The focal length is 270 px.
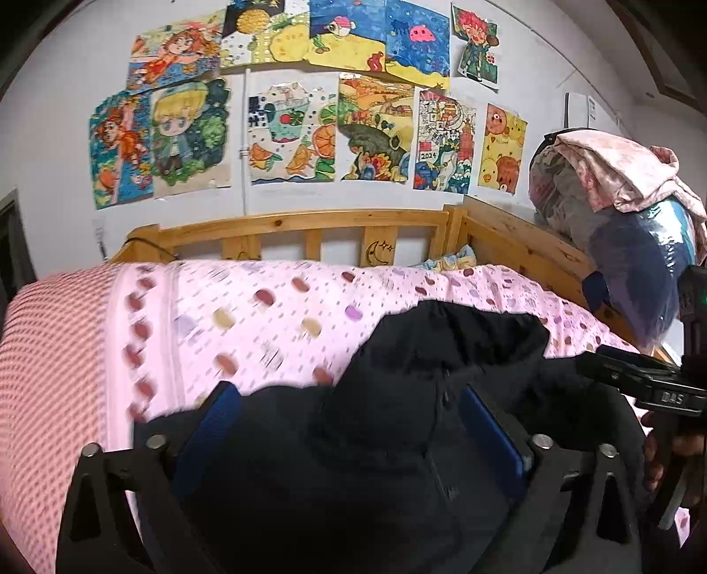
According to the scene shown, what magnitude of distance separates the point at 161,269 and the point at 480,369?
0.32m

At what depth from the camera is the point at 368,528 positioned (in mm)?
123

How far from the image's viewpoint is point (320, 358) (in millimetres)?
259

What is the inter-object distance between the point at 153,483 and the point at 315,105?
87.9cm

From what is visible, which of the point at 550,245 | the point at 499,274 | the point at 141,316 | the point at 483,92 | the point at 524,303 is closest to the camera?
the point at 141,316

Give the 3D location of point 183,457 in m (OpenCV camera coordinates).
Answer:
(-0.049, 0.044, 0.061)

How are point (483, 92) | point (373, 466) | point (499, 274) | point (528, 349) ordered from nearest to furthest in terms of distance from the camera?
point (373, 466) → point (528, 349) → point (499, 274) → point (483, 92)

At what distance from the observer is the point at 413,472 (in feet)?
0.52

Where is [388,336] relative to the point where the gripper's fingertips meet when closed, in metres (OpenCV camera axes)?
(0.027, -0.015, 0.056)

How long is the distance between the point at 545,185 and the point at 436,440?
70.9cm

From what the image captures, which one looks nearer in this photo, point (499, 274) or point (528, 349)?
point (528, 349)

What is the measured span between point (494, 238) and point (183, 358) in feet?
2.88

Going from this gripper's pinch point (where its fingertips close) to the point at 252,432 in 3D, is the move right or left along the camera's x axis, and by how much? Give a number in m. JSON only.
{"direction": "left", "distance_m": 0.063}

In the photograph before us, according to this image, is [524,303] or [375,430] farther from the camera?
[524,303]

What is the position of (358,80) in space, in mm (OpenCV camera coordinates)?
(28, -697, 619)

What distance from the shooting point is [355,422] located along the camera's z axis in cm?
17.6

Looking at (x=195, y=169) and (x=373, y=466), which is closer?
(x=373, y=466)

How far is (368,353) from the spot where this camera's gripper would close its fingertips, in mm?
46

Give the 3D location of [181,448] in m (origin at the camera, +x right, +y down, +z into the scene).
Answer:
(-0.050, 0.042, 0.062)

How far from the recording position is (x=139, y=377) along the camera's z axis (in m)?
0.17

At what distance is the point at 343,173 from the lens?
2.591ft

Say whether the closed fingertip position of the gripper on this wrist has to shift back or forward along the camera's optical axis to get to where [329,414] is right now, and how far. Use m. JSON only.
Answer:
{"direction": "forward", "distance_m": 0.054}

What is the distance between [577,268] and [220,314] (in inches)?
29.27

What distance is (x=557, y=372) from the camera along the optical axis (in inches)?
10.05

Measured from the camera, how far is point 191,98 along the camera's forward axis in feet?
1.67

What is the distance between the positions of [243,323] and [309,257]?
2.098 ft

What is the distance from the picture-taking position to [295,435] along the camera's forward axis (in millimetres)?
168
